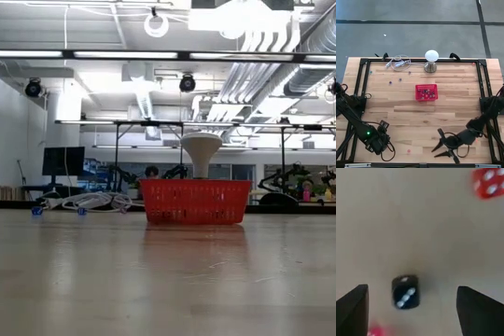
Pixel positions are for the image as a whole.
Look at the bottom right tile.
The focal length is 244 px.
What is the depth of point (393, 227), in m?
0.12
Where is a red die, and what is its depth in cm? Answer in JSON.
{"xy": [493, 179], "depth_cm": 10.6}
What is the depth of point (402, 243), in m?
0.13
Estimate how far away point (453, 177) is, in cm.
11.6
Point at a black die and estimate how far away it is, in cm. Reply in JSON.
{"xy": [404, 292], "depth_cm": 12.0}
